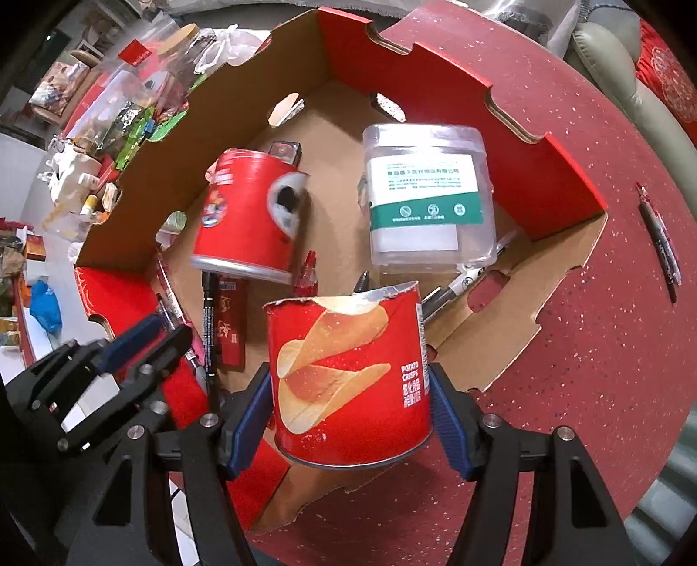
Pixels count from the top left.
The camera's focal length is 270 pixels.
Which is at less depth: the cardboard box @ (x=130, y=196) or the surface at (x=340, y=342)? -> the surface at (x=340, y=342)
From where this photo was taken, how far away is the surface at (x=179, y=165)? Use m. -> about 0.166 metres
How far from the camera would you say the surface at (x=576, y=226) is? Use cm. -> about 11.6 centimetres
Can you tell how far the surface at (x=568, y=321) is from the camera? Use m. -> about 0.172 metres
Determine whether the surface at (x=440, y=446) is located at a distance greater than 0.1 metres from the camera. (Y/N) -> Y
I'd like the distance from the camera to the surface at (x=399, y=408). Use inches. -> about 3.2 inches
